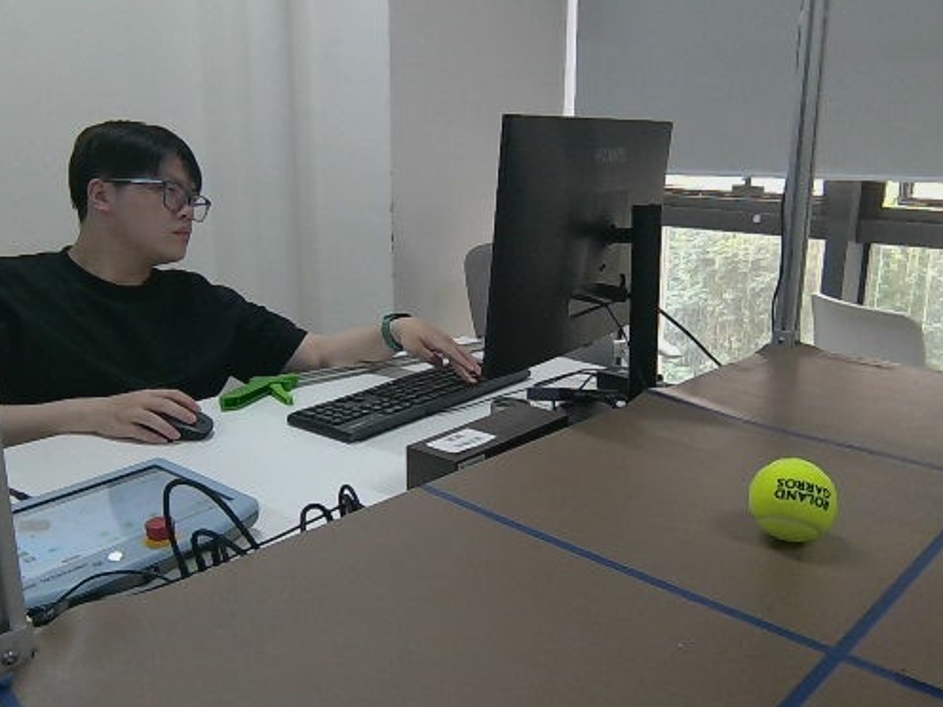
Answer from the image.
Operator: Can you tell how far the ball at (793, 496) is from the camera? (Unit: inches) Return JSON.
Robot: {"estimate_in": 27.9}
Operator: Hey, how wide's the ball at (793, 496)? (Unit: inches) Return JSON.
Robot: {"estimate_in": 2.7}
